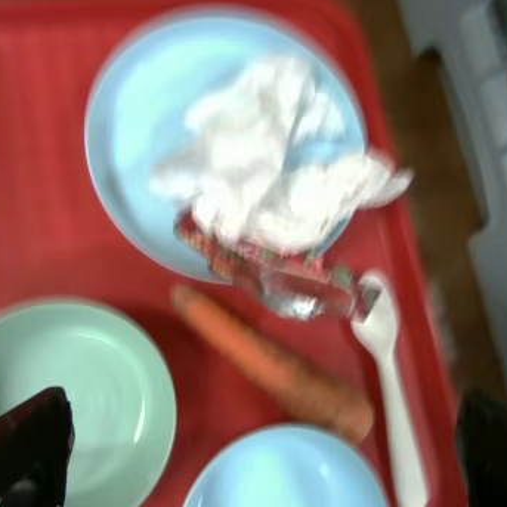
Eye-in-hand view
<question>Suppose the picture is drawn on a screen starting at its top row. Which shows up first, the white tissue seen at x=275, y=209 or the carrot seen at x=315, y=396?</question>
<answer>The white tissue.</answer>
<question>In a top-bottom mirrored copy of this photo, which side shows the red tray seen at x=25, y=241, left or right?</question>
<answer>Left.</answer>
